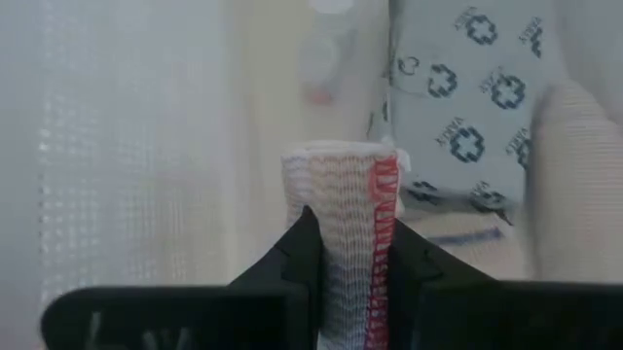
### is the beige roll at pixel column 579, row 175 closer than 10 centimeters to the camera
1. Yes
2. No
2

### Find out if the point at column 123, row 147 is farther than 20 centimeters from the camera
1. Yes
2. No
1

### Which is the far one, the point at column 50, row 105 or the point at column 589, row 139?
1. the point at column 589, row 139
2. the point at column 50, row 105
2

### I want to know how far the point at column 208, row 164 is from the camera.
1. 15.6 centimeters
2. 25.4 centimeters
2

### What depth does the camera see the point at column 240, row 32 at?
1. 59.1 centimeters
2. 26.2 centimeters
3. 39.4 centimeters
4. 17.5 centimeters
2

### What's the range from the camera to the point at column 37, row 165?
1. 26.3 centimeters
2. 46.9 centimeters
1

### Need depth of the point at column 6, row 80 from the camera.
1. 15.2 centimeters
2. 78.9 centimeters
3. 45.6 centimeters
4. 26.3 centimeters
4

